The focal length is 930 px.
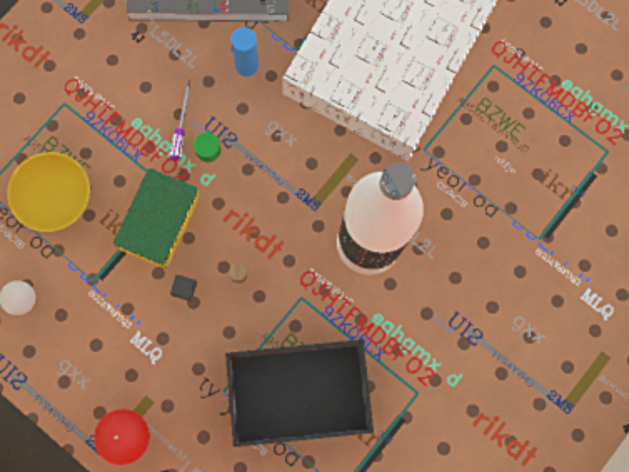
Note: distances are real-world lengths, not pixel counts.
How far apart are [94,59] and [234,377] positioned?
429 mm

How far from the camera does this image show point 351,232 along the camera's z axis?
0.939 meters

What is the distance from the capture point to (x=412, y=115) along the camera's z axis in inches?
42.41

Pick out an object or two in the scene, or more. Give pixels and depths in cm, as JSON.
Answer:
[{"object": "cylinder", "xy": [244, 52], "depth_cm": 106.5}, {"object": "sponge", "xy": [157, 217], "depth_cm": 107.0}, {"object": "bowl", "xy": [49, 192], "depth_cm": 110.0}]

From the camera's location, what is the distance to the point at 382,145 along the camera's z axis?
1.121 meters

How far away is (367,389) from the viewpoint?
1.027 meters

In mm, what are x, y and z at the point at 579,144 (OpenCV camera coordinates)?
(323, -112, 1134)

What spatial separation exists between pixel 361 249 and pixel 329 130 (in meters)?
0.221

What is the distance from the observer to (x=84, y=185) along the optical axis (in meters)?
1.094

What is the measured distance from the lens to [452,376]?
1076mm

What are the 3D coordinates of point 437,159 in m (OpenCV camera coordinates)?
(0.150, -0.093, 1.126)

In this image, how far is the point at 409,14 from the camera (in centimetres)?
110.2

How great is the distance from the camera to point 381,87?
3.553ft
